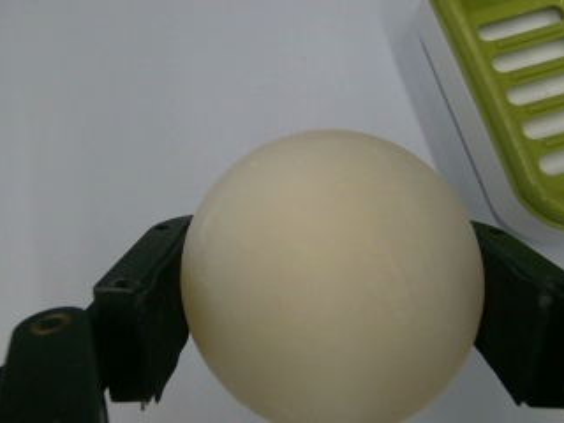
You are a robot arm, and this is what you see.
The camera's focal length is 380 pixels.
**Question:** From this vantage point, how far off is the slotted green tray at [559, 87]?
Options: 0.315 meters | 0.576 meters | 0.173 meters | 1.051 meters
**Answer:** 0.173 meters

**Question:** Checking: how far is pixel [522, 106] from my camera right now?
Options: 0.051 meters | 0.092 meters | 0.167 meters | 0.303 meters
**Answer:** 0.167 meters

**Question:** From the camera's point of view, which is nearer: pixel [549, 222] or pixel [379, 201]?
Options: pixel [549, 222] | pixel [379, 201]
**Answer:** pixel [379, 201]

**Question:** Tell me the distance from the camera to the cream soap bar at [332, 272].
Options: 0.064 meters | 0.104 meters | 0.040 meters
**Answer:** 0.064 meters

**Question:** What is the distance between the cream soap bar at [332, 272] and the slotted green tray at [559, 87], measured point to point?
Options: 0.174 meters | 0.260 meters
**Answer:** 0.174 meters

